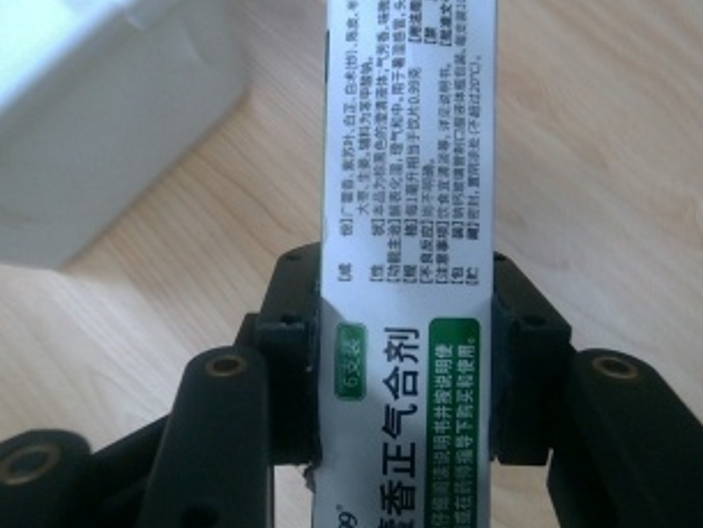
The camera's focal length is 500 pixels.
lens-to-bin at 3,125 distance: 15 cm
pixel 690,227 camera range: 28 cm
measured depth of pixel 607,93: 29 cm
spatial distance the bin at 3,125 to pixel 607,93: 30 cm
